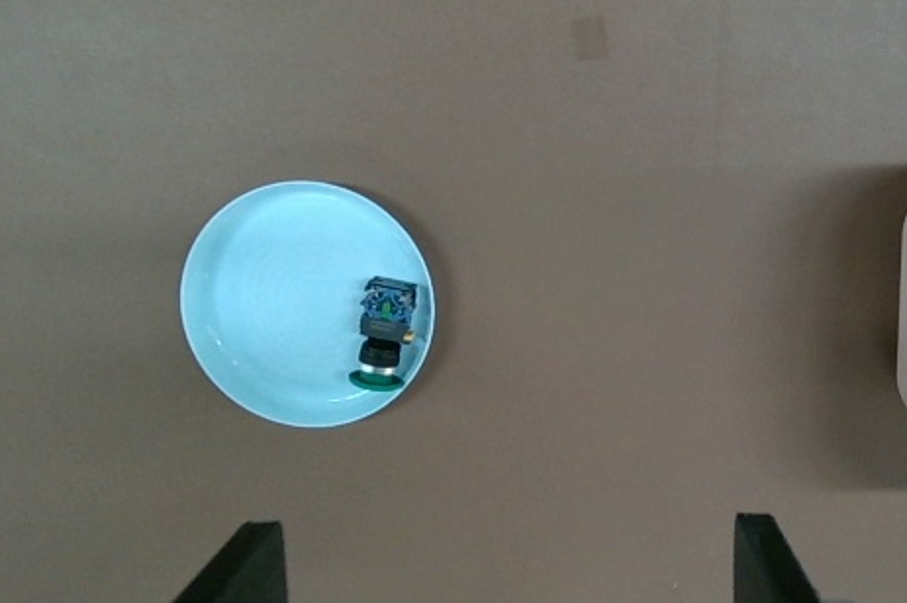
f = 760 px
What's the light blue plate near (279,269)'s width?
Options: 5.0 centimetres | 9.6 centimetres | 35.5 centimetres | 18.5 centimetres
18.5 centimetres
